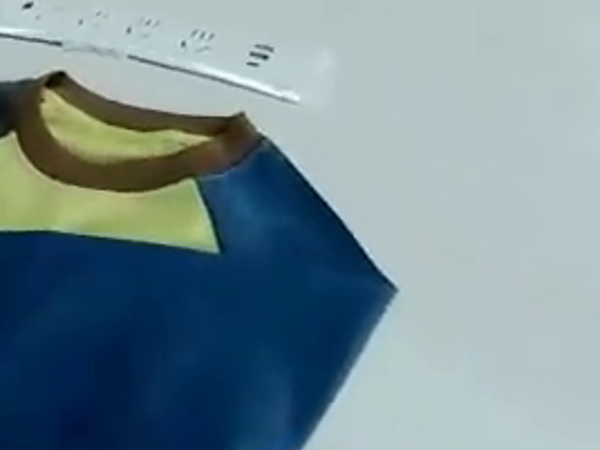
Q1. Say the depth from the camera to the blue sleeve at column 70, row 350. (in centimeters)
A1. 17.1 centimeters.

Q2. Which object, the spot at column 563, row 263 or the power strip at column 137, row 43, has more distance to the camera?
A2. The power strip at column 137, row 43.

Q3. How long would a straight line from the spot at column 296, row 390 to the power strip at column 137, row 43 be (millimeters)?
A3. 241 millimeters.

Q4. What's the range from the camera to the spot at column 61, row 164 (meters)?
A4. 0.222 meters.

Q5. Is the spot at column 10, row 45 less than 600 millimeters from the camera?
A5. Yes.

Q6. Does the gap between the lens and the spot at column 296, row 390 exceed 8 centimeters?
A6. Yes.

